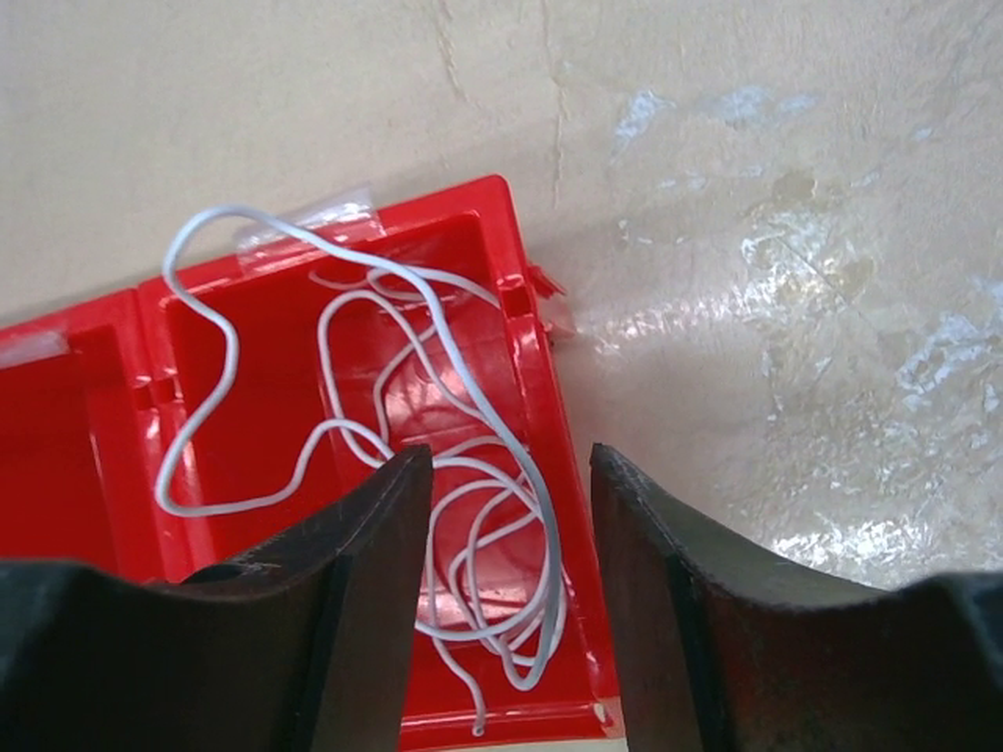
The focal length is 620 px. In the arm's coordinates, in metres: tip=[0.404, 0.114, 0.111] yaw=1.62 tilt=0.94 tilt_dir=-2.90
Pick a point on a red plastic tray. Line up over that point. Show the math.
Red plastic tray: at (91, 414)
Going straight down, the gripper lands at: (523, 455)
Gap right in the picture ~ -0.223 m
Gap up in the picture ~ 0.009 m
Picture right, in the arm's axes = (cos(yaw), sin(yaw)) = (cos(1.62), sin(1.62)) = (-0.049, 0.999)
Picture up, in the arm's axes = (-sin(yaw), cos(yaw)) = (-0.999, -0.049)
Move = gap right * picture right + gap up * picture up = -0.223 * (-0.049, 0.999) + 0.009 * (-0.999, -0.049) = (0.002, -0.223) m
New position = tip + move = (0.404, 0.114) + (0.002, -0.223) = (0.406, -0.109) m
Distance to move = sqrt(0.002**2 + (-0.223)**2) = 0.223 m
Already lined up (within 0.02 m)? 0.223 >= 0.02, so no
